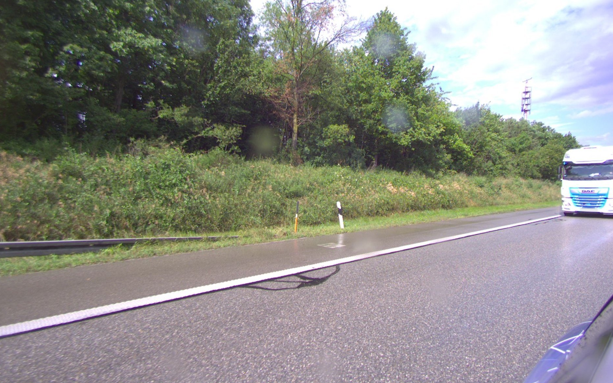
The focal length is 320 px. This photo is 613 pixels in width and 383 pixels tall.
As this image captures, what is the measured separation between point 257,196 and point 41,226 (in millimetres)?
7091

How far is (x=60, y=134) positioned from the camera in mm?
12925

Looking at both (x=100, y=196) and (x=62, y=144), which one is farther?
(x=62, y=144)

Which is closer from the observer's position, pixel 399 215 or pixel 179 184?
pixel 179 184

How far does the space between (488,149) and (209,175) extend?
3394 centimetres

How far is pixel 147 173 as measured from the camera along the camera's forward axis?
11.7m

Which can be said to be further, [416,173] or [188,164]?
[416,173]

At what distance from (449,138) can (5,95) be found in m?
34.7

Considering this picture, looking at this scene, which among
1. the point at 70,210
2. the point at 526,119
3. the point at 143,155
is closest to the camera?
the point at 70,210

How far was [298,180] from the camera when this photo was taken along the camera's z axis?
1668 cm

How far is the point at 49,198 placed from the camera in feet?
30.1

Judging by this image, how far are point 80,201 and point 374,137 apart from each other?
23.9 m

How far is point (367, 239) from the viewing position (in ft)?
30.8

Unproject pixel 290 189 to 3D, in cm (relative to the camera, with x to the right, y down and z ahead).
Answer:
(-74, -9, 1494)

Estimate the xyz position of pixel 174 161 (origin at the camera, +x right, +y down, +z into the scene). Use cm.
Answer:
(-501, -110, 1221)

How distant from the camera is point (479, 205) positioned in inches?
1038

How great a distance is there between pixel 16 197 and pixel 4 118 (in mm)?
5708

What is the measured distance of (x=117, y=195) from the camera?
10.4 meters

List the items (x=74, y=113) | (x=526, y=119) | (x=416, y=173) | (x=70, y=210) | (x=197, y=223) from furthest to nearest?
1. (x=526, y=119)
2. (x=416, y=173)
3. (x=74, y=113)
4. (x=197, y=223)
5. (x=70, y=210)

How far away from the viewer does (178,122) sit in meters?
14.6

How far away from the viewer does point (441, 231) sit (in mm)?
11140

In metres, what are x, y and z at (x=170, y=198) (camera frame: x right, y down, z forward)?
(-4.66, 0.24, 11.03)

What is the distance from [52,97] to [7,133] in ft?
6.55
